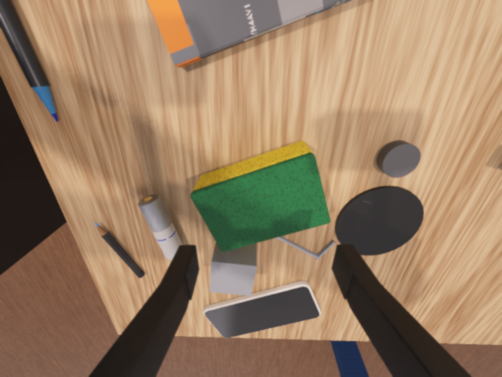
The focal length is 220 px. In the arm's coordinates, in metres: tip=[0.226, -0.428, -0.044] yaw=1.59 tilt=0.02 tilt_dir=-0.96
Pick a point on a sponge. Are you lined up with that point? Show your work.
Sponge: pixel (262, 197)
Spot straight below the gripper: (263, 214)
Offset right in the picture ~ -0.002 m
Offset up in the picture ~ 0.016 m
Picture right, in the arm's axes = (cos(yaw), sin(yaw)) = (cos(1.59), sin(1.59)) = (-0.019, 1.000)
Picture up, in the arm's axes = (-sin(yaw), cos(yaw)) = (-1.000, -0.019)
Move = offset right * picture right + offset up * picture up = -0.002 * (-0.019, 1.000) + 0.016 * (-1.000, -0.019) = (-0.016, -0.002) m
Goal = tip + move = (0.226, -0.428) + (-0.016, -0.002) = (0.210, -0.430) m
Length of the move = sqrt((-0.016)**2 + (-0.002)**2) = 0.016 m
Lined up (within 0.02 m)? 0.016 < 0.02, so yes
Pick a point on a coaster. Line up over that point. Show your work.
Coaster: pixel (380, 220)
Spot straight below the gripper: (263, 214)
Offset right in the picture ~ 0.122 m
Offset up in the picture ~ -0.031 m
Picture right, in the arm's axes = (cos(yaw), sin(yaw)) = (cos(1.59), sin(1.59)) = (-0.019, 1.000)
Picture up, in the arm's axes = (-sin(yaw), cos(yaw)) = (-1.000, -0.019)
Move = offset right * picture right + offset up * picture up = 0.122 * (-0.019, 1.000) + (-0.031) * (-1.000, -0.019) = (0.029, 0.123) m
Goal = tip + move = (0.226, -0.428) + (0.029, 0.123) = (0.255, -0.305) m
Length of the move = sqrt(0.029**2 + 0.123**2) = 0.126 m
Lined up to begin with (within 0.02 m)? 0.126 >= 0.02, so no
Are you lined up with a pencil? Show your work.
Pencil: pixel (120, 251)
Spot straight below the gripper: (263, 214)
Offset right in the picture ~ -0.159 m
Offset up in the picture ~ -0.074 m
Picture right, in the arm's axes = (cos(yaw), sin(yaw)) = (cos(1.59), sin(1.59)) = (-0.019, 1.000)
Picture up, in the arm's axes = (-sin(yaw), cos(yaw)) = (-1.000, -0.019)
Move = offset right * picture right + offset up * picture up = -0.159 * (-0.019, 1.000) + (-0.074) * (-1.000, -0.019) = (0.077, -0.158) m
Goal = tip + move = (0.226, -0.428) + (0.077, -0.158) = (0.303, -0.586) m
Length of the move = sqrt(0.077**2 + (-0.158)**2) = 0.176 m
Lined up (within 0.02 m)? 0.176 >= 0.02, so no
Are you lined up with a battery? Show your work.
Battery: pixel (160, 224)
Spot straight below the gripper: (263, 214)
Offset right in the picture ~ -0.100 m
Offset up in the picture ~ -0.025 m
Picture right, in the arm's axes = (cos(yaw), sin(yaw)) = (cos(1.59), sin(1.59)) = (-0.019, 1.000)
Picture up, in the arm's axes = (-sin(yaw), cos(yaw)) = (-1.000, -0.019)
Move = offset right * picture right + offset up * picture up = -0.100 * (-0.019, 1.000) + (-0.025) * (-1.000, -0.019) = (0.027, -0.100) m
Goal = tip + move = (0.226, -0.428) + (0.027, -0.100) = (0.253, -0.528) m
Length of the move = sqrt(0.027**2 + (-0.100)**2) = 0.104 m
Lined up (within 0.02 m)? 0.104 >= 0.02, so no
